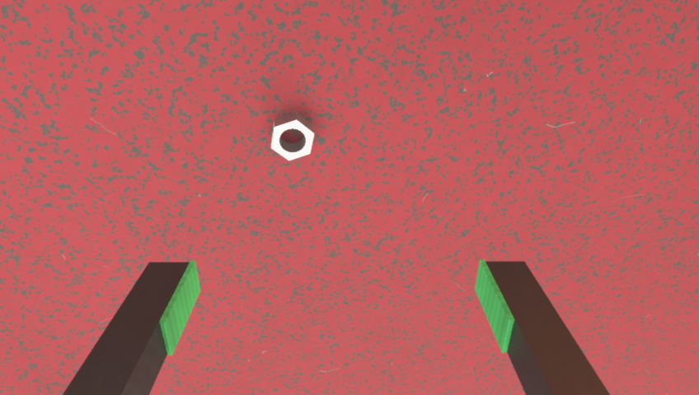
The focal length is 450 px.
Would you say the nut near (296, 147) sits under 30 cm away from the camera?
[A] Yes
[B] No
A
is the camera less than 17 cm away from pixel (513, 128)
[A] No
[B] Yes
A
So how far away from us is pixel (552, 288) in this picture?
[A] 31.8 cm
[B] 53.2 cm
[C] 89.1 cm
A
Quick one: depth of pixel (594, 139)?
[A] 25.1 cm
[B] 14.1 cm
A
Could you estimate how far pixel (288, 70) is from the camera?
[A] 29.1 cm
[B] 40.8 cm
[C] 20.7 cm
C
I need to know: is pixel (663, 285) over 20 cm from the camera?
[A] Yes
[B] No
A
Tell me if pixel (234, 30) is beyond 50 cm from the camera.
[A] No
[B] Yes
A
